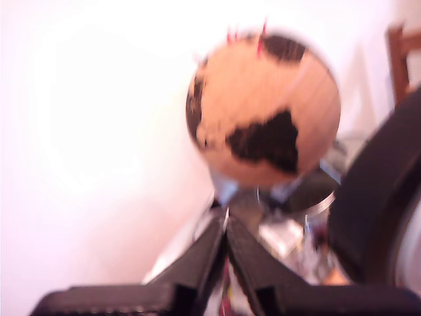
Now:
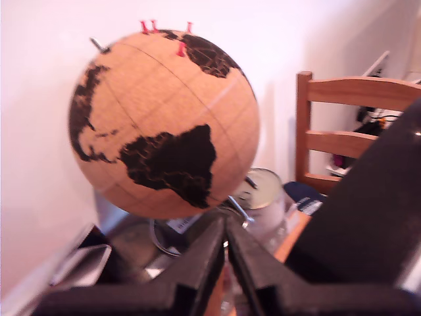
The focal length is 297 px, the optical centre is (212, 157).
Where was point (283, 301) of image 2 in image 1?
on the gripper
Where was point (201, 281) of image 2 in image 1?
on the gripper
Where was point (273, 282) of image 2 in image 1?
on the gripper
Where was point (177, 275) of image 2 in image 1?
on the gripper
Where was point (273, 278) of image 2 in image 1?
on the gripper
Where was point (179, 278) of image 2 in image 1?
on the gripper
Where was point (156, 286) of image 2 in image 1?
on the gripper
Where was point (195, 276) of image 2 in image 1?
on the gripper
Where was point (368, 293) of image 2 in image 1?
on the gripper
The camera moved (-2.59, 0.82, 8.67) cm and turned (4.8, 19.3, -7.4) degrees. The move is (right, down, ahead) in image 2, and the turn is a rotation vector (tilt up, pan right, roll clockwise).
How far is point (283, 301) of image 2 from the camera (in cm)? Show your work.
Same point in image 1: it moves with the camera, so can't triangulate
Depth by eye ≈ 5.3 cm
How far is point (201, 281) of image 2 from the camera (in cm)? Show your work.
Same point in image 1: it moves with the camera, so can't triangulate
Depth by eye ≈ 8.1 cm
